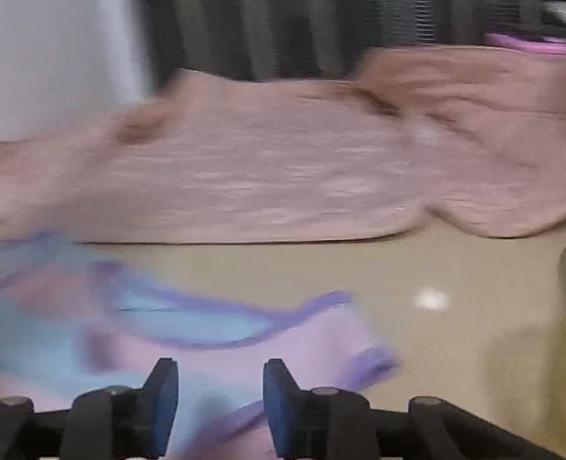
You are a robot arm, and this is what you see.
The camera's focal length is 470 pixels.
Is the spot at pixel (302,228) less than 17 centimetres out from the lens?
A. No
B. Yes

A

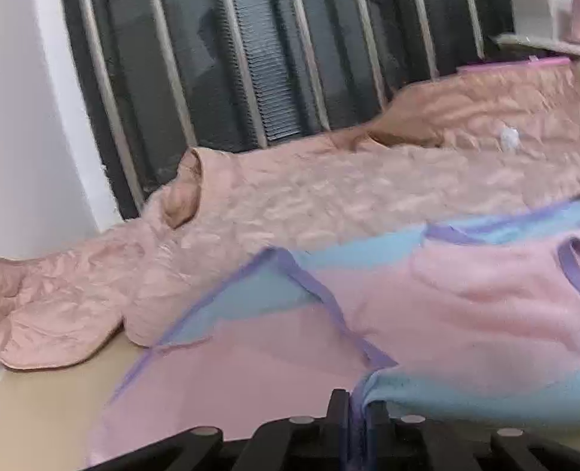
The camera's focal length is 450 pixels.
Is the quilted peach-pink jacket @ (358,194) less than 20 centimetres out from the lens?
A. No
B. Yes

A

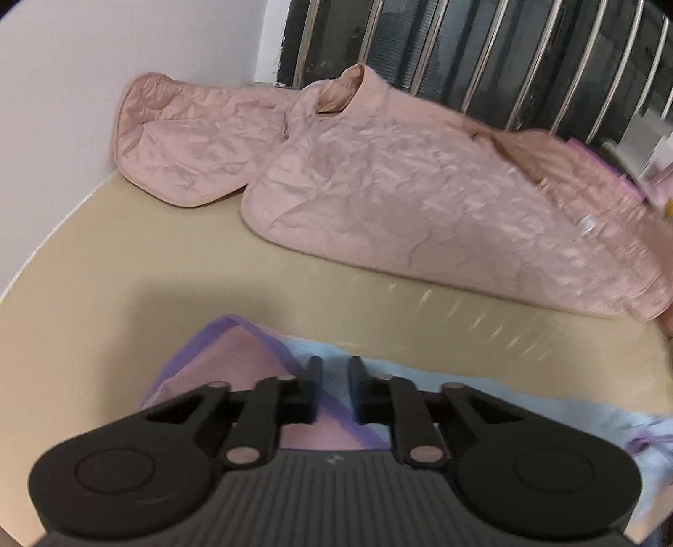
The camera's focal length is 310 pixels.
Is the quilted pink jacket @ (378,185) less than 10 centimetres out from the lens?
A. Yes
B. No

B

